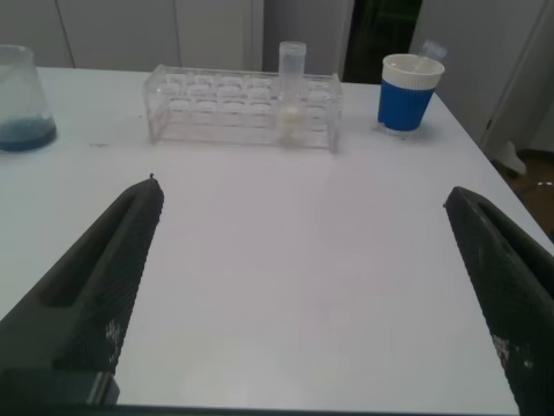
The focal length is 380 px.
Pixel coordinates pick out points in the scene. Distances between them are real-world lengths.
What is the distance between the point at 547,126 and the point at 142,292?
80.84 inches

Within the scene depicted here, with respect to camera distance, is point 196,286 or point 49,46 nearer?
point 196,286

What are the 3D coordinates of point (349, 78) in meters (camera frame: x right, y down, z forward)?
(0.457, -0.822, 2.384)

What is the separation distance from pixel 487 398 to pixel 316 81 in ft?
1.29

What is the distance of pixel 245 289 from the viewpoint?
0.30 meters

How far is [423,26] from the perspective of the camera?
1398mm

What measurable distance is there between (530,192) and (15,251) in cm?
182.8

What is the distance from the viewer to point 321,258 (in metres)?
0.34

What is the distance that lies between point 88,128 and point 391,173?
396mm

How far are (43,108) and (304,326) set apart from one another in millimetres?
400

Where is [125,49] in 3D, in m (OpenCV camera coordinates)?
(-0.540, -0.564, 1.324)

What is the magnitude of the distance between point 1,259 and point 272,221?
0.24 metres

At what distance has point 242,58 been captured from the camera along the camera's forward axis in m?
1.12

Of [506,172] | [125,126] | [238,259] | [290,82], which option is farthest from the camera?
[506,172]

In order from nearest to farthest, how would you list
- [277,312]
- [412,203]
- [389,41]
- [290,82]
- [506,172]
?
[277,312], [412,203], [290,82], [506,172], [389,41]

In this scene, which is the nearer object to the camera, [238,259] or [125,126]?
[238,259]

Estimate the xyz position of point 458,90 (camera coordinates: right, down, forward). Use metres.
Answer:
(0.732, -0.471, 1.512)

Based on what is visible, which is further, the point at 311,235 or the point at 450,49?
the point at 450,49

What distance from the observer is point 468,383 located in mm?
253

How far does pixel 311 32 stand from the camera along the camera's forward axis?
1194mm

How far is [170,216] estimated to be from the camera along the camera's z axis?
0.37m

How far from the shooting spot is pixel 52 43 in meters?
1.31

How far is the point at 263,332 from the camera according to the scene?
0.28 metres
